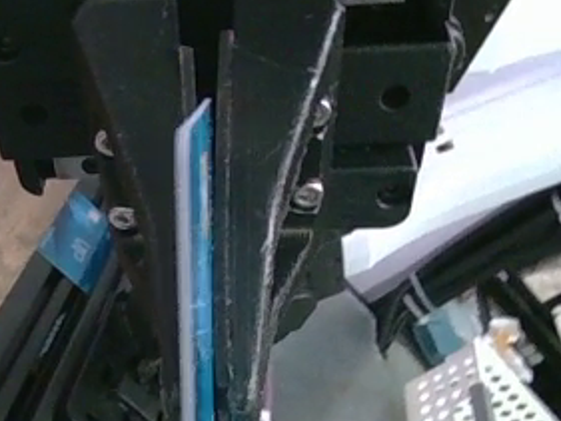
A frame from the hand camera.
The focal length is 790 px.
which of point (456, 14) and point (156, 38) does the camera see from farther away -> Point (456, 14).
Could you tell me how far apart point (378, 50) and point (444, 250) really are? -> The distance is about 24.8 inches.
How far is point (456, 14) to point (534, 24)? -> 2.2 inches or so.
